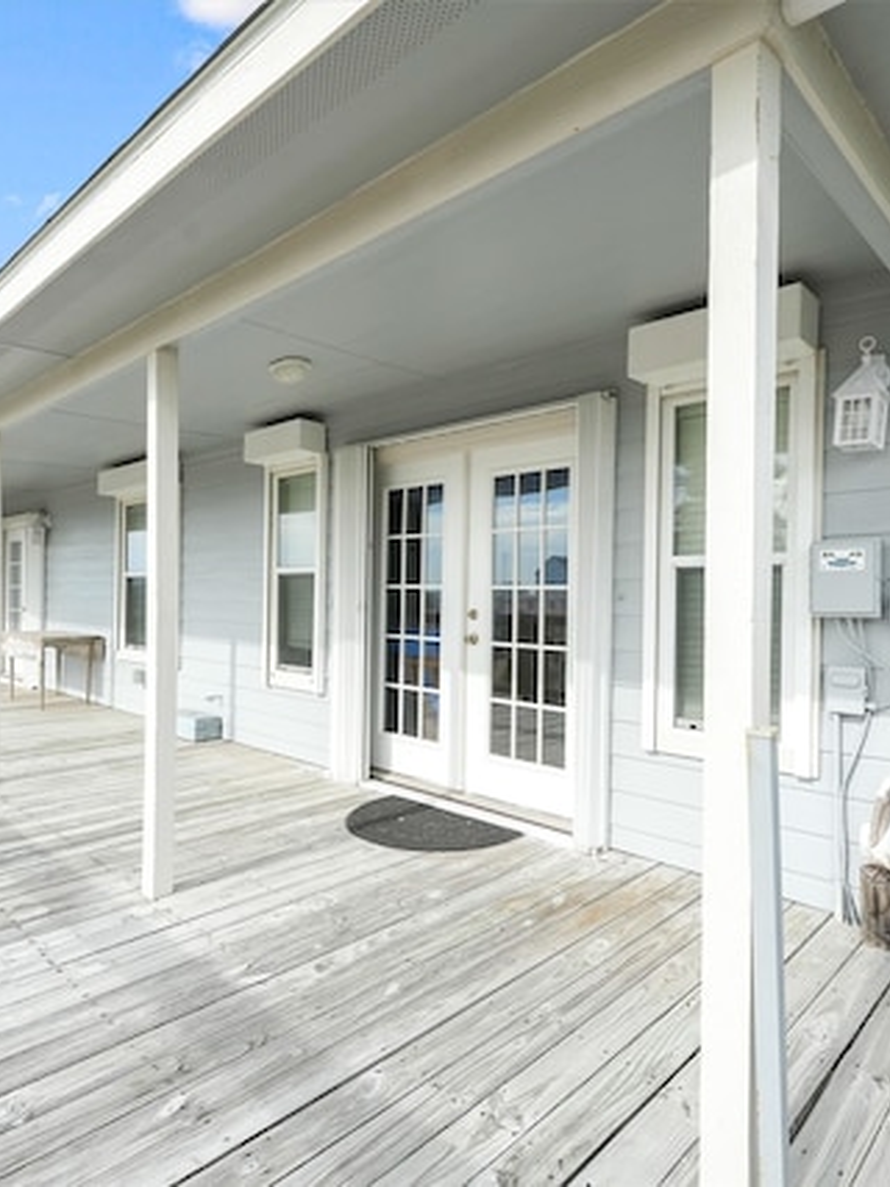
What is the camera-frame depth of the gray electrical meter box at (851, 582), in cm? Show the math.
Opposite edges: (846, 537), (846, 619)
Real size across the view: about 28.6 cm
Size in the image = 619 - 537 = 82 px
Focal length: about 740 px
Distance = focal length * real size / size in the image = 740 * 28.6 / 82 = 258.1 cm
